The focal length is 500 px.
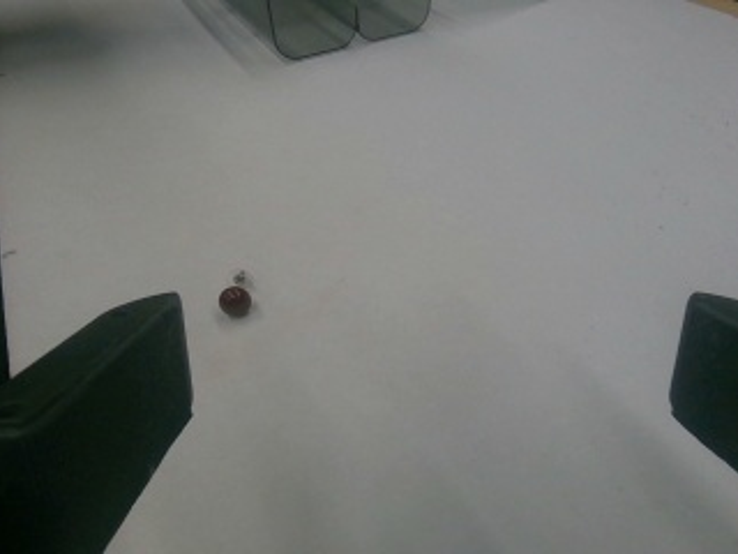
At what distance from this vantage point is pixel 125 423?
7.2cm

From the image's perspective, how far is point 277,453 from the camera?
5.91 inches

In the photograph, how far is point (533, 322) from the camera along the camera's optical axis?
184mm

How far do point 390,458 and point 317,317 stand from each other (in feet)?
0.196

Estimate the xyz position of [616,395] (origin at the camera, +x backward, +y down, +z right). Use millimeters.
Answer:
(-162, 39, 81)

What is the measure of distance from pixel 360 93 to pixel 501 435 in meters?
0.227

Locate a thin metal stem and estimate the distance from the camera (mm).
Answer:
(241, 278), 200 mm

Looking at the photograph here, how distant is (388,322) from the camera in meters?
0.185

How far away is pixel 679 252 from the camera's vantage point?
0.681 feet

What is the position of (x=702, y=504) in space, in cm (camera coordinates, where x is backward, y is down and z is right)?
(-13.8, 6.4, 9.3)

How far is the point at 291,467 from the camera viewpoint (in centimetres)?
14.7

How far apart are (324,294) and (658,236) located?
146 millimetres

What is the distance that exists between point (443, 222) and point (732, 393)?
0.153m

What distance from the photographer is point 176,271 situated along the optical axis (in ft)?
0.667

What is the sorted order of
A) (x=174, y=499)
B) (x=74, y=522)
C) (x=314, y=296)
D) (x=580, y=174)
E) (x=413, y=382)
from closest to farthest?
(x=74, y=522), (x=174, y=499), (x=413, y=382), (x=314, y=296), (x=580, y=174)

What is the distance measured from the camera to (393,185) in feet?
0.793

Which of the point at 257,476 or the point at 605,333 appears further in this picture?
the point at 605,333

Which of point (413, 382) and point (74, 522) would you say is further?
point (413, 382)
